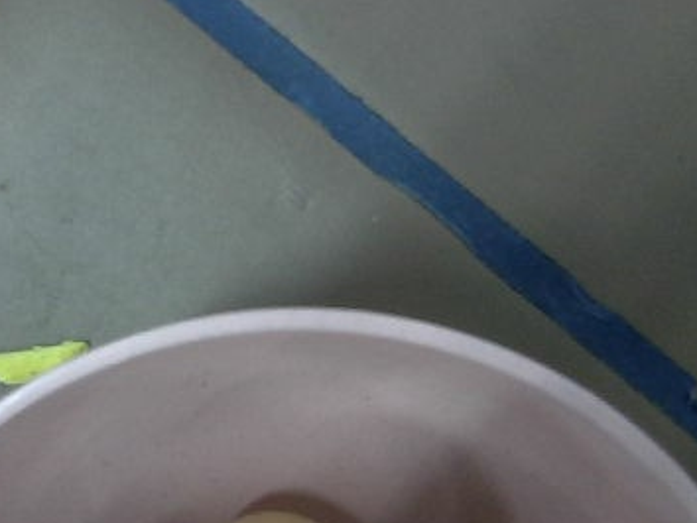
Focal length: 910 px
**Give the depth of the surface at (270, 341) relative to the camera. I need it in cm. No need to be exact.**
14 centimeters

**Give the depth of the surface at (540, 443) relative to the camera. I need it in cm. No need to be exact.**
16 centimeters

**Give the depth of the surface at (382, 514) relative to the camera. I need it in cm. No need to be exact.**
19 centimeters

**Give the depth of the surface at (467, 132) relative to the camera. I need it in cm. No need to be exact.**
20 centimeters

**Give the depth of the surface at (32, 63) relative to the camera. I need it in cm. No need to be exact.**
19 centimeters

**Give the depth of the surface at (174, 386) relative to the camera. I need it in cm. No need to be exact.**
17 centimeters

